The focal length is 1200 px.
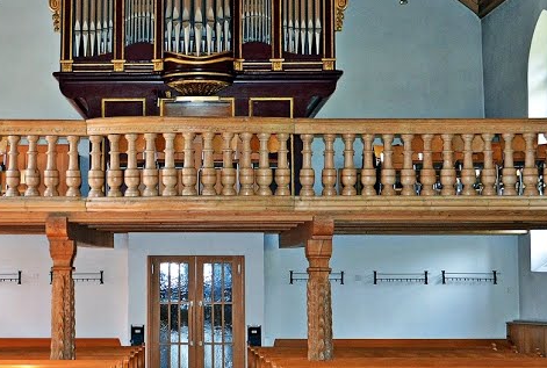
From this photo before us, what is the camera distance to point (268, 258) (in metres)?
19.3

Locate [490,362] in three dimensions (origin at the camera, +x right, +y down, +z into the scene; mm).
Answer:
(2074, 1714, 11931)

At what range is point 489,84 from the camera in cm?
1886

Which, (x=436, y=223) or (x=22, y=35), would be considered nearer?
(x=436, y=223)

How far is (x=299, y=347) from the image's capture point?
692 inches

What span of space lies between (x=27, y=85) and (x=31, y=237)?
2413mm

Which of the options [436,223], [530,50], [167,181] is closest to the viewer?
[167,181]

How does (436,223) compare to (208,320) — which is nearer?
(436,223)

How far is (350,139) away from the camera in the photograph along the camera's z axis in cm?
1207

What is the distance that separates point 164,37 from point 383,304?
707 cm

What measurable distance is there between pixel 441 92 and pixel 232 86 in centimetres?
576

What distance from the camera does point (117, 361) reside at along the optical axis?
36.3ft

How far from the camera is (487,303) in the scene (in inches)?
753

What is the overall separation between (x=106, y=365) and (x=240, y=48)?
5190mm

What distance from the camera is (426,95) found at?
1919 cm

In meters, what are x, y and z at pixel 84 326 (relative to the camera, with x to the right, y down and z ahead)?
(-3.00, 2.27, 18.95)

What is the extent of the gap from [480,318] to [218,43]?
743cm

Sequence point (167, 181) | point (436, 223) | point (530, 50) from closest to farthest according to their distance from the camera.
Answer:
point (167, 181) < point (436, 223) < point (530, 50)

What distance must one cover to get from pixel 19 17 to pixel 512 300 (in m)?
8.84

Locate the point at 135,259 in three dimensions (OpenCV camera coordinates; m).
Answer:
(-2.20, 1.21, 19.06)

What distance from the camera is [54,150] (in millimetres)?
11646

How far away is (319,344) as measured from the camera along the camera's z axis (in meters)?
12.4

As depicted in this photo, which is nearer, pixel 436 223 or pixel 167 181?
pixel 167 181
